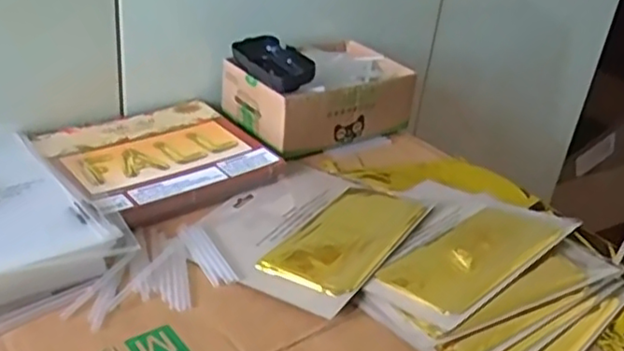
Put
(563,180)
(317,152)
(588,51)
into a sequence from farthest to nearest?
(563,180), (588,51), (317,152)

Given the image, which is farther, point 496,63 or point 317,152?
point 496,63

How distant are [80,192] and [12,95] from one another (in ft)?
0.806

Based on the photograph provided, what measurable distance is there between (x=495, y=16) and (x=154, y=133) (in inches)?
36.05

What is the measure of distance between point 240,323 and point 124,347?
0.081 meters

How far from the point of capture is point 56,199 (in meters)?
0.549

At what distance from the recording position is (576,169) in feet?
5.672

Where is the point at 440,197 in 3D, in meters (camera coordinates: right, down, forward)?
(0.124, 0.021, 0.643)

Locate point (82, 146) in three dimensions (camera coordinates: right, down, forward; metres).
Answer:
(-0.223, -0.029, 0.649)

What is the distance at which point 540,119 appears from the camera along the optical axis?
4.881 ft

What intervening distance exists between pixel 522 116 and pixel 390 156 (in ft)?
2.941

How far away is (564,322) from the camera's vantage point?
506 millimetres

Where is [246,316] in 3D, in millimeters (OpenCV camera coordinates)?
(-48, 103, 486)

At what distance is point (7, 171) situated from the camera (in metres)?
0.583

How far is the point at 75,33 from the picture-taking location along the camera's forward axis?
29.65 inches

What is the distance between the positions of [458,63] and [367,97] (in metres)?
0.850

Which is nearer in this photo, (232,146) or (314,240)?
(314,240)

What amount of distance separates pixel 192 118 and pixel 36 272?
0.285 m

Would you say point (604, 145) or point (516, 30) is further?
point (604, 145)

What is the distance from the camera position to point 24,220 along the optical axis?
522mm

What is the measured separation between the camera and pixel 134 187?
593 millimetres

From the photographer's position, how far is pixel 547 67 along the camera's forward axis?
141.3 centimetres

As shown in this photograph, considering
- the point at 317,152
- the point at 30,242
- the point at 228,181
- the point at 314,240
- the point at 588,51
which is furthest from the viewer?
the point at 588,51
